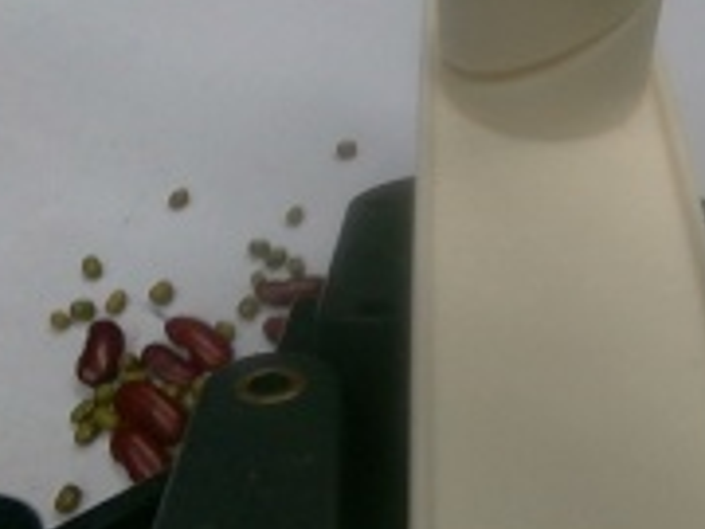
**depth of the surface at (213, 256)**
Estimated at 0.206 metres.

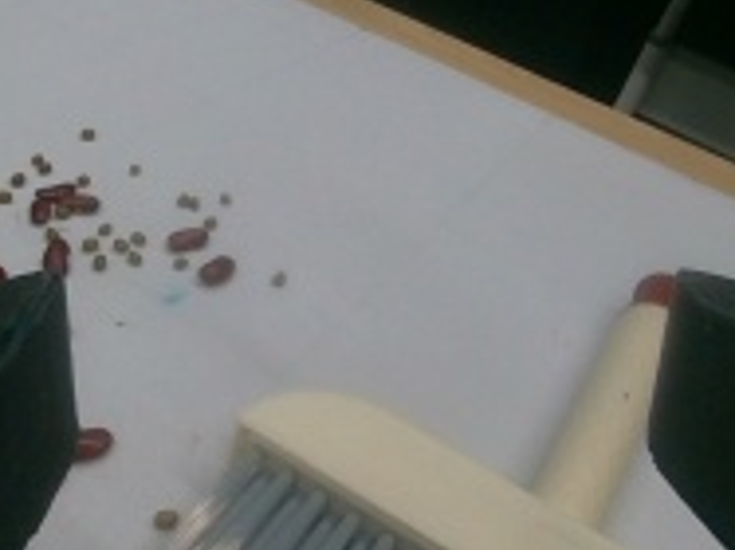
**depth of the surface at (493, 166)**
Estimated at 0.405 metres.

